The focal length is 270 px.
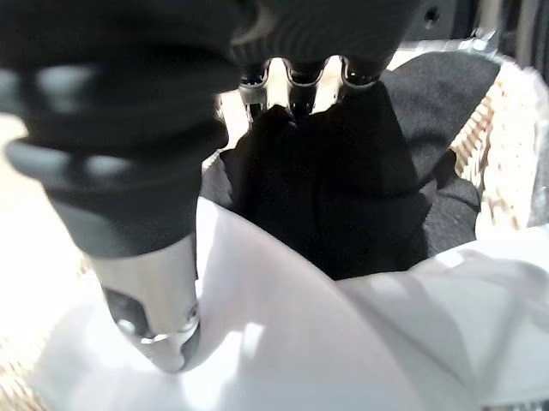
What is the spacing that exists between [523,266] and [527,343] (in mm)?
31

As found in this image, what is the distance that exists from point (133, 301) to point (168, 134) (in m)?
0.050

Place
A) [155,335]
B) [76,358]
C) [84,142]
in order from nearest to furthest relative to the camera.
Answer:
[84,142] → [155,335] → [76,358]

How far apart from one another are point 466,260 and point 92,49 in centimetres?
14.7

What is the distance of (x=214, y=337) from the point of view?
105mm

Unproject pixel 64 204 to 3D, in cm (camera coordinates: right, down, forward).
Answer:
(-4.2, -0.3, 5.8)

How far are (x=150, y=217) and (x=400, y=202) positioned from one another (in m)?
0.123

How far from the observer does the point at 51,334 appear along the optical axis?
0.127m

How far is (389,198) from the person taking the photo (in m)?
0.139

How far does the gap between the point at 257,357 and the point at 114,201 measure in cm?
7.7

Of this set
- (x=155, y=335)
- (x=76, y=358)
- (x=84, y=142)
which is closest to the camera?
(x=84, y=142)

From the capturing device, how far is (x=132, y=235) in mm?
63

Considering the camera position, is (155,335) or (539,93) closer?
(155,335)

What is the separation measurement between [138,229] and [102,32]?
3.8 cm

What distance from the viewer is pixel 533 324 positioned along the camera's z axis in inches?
3.98

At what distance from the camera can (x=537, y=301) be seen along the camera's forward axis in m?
0.101

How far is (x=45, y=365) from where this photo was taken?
0.405 feet

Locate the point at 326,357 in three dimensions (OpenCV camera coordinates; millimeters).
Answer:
(24, 51, 99)

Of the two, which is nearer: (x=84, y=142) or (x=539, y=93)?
(x=84, y=142)

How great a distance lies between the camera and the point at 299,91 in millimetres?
138

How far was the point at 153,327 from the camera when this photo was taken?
8.4 cm

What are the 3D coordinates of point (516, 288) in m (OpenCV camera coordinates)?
(0.100, 0.028, 0.106)
